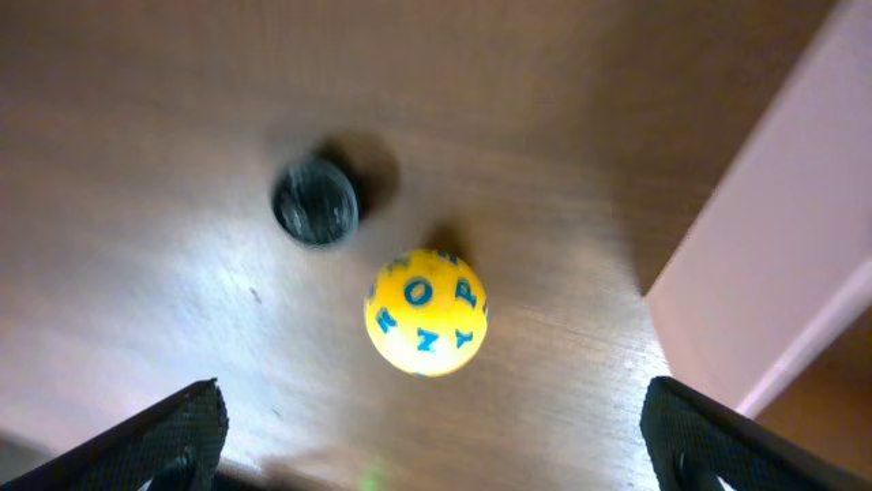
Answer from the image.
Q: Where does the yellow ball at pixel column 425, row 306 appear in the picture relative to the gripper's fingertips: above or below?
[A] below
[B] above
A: [B] above
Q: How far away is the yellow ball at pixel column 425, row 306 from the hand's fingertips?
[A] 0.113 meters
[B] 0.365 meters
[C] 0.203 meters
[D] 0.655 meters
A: [A] 0.113 meters
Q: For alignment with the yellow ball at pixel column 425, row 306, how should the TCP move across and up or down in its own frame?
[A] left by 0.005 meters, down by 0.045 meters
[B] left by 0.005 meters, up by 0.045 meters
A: [A] left by 0.005 meters, down by 0.045 meters
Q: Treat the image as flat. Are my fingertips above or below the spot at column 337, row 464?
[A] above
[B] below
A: [A] above
